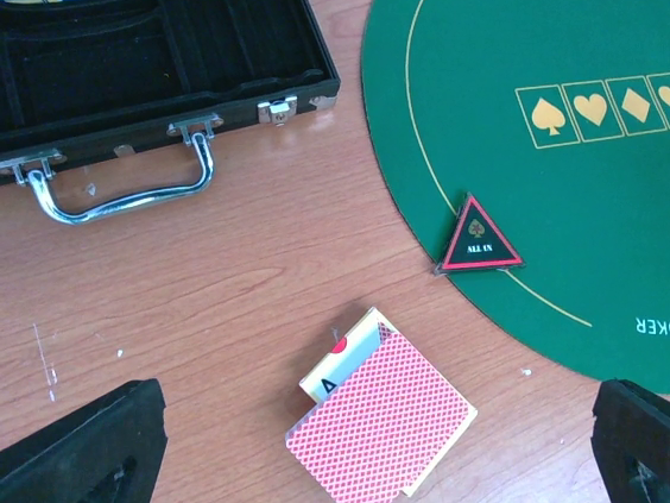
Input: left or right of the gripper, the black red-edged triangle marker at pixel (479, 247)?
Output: Right
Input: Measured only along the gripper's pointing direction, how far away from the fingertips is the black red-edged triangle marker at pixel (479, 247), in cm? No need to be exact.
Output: 22 cm
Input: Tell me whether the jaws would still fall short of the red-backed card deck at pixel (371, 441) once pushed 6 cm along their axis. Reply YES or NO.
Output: YES
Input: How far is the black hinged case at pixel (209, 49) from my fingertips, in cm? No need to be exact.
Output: 30 cm
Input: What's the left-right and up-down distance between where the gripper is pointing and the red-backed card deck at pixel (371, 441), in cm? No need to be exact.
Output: 0 cm to the left, 14 cm down
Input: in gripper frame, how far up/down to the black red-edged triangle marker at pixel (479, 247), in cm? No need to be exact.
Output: 7 cm down
